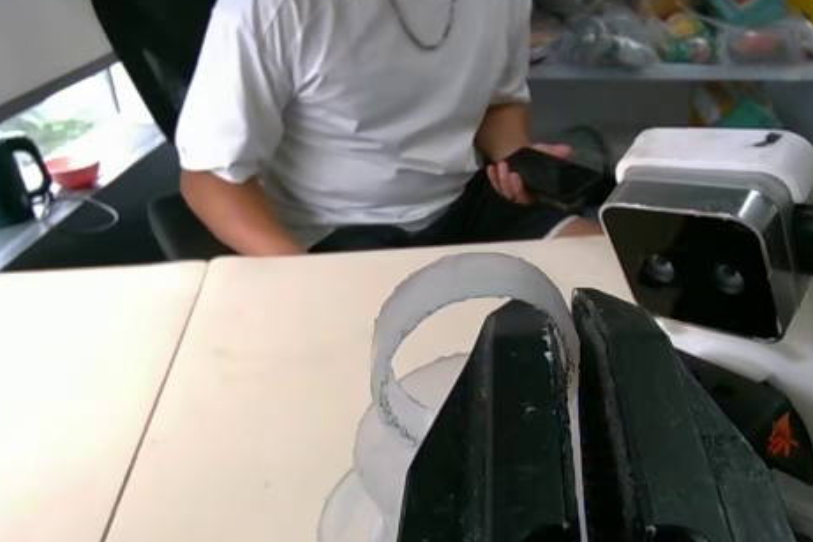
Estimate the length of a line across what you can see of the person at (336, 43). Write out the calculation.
Physical size: about 43.9 cm
Opposite edges: (200, 54), (527, 30)
Size in the image = sqrt((527 - 200)^2 + (54 - 30)^2) = 328 px
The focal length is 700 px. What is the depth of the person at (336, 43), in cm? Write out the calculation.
Depth = focal length * physical size / size in the image = 700 * 43.9 / 328 = 93.7 cm
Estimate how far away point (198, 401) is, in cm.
46.0
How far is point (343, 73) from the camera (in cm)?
86.6
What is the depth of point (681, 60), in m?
1.492
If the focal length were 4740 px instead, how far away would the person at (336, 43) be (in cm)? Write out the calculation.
Depth = focal length * physical size / size in the image = 4740 * 43.9 / 328 = 634.4 cm
